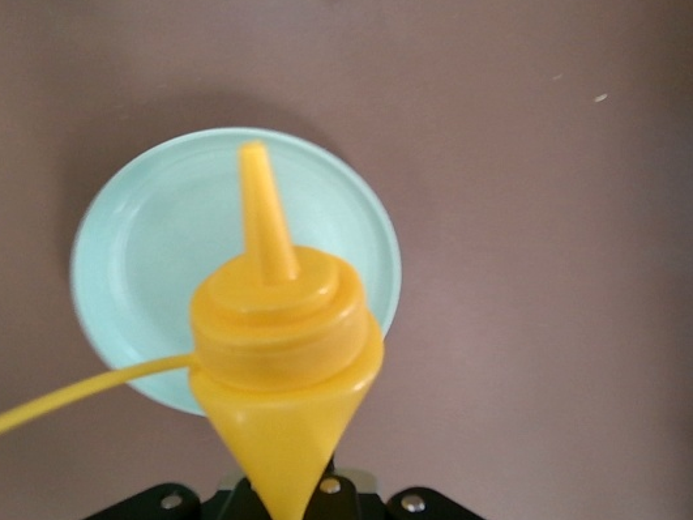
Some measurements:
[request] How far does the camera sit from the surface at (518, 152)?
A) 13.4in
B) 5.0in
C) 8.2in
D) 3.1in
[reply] A
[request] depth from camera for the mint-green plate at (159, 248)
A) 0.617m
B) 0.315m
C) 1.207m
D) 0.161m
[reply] B
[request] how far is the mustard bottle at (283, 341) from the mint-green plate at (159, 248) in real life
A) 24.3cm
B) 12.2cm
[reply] A
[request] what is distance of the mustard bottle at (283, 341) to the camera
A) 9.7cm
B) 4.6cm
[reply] A
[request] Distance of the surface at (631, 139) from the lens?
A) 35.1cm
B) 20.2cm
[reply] A
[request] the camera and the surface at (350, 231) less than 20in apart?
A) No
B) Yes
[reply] B
